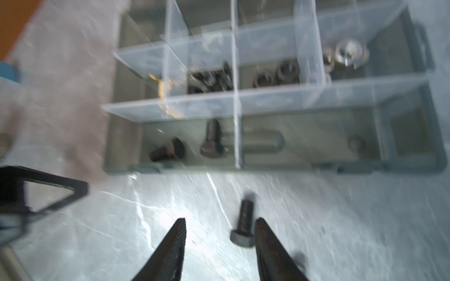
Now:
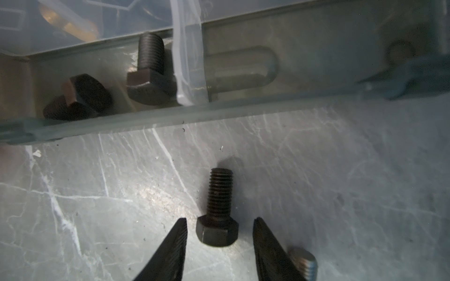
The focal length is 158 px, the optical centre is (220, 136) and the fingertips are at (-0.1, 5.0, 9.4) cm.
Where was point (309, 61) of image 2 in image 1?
[302, 142]
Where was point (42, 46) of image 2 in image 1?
[151, 118]
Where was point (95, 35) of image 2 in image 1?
[182, 116]
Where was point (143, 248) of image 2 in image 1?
[191, 248]
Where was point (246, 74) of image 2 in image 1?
[265, 145]
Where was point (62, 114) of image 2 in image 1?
[160, 157]
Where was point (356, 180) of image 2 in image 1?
[333, 218]
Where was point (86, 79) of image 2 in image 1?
[177, 141]
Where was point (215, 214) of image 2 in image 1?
[243, 227]
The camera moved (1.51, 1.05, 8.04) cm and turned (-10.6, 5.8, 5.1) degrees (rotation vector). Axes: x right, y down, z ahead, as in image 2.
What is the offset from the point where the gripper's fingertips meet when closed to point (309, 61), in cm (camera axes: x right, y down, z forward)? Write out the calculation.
Same point in image 1: (302, 142)
Lens distortion: small, but non-square pixels can throw off triangulation
Depth by eye ≈ 10.2 cm
Right of the camera ≈ 5.8 cm
Down from the camera ≈ -4.5 cm
Offset = (right, down, depth) - fingertips = (5.8, -4.5, 10.2) - (-0.1, 5.0, 9.4) = (5.9, -9.5, 0.8) cm
Is that point where the fingertips would close? no
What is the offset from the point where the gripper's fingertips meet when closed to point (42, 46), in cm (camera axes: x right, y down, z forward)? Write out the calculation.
Same point in image 1: (151, 118)
Lens distortion: small
With the camera's turn undone = (151, 118) rotated by (10.6, -5.8, -5.1) degrees = (125, 93)
Disparity in x = 125 - 42 = 83 px
Pixels from centre = 125 - 220 = -95 px
Depth = (focal length * move right - pixels from centre * move ahead) / disparity = (158 * 1.51 - (-95) * 8.04) / 83 = (238.58 - (-763.8)) / 83 = 1002.38 / 83 = 12.1 cm
Right of the camera ≈ -13.7 cm
Down from the camera ≈ -6.6 cm
Offset = (right, down, depth) - fingertips = (-13.7, -6.6, 12.1) - (-0.1, 5.0, 9.4) = (-13.6, -11.6, 2.7) cm
Is that point where the fingertips would close? no
